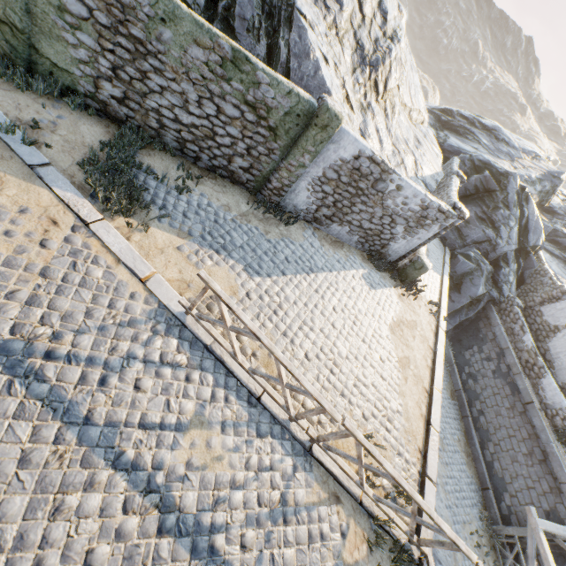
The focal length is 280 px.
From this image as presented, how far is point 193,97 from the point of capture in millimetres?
6590

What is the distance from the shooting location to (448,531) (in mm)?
4930

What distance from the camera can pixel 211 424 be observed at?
188 inches

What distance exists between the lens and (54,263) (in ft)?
15.2

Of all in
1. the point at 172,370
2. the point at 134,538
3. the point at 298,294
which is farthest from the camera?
the point at 298,294

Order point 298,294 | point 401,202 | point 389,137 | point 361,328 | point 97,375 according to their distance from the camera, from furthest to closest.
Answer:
point 389,137
point 401,202
point 361,328
point 298,294
point 97,375

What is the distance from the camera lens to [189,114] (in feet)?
22.6

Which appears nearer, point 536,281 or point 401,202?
point 401,202

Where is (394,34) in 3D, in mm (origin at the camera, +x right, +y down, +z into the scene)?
(5466, -12121, 13828)

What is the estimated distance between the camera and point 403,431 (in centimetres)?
731

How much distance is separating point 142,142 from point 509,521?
19530 millimetres

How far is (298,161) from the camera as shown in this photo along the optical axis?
775cm

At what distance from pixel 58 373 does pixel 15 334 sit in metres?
0.79

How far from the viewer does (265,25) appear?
25.8 feet

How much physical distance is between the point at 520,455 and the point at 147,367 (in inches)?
655

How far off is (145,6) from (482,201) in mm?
19033

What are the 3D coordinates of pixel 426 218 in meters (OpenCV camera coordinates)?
(4.92, -2.20, 9.70)

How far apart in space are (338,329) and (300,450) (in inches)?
131

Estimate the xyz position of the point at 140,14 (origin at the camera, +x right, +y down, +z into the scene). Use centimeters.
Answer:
(-274, -515, 543)

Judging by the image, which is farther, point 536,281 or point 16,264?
point 536,281

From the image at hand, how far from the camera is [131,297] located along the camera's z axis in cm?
507

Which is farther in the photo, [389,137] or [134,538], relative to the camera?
[389,137]

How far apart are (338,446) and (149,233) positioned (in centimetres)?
599
